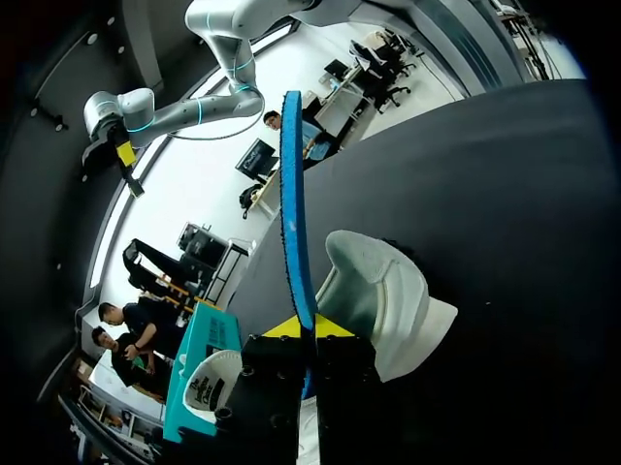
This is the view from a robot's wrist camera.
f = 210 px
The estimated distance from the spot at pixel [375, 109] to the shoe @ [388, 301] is 3.8 m.
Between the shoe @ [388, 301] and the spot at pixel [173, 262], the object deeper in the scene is the spot at pixel [173, 262].
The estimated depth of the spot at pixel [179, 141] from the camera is 2.5 m.
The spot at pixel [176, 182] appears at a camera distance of 2.5 m.
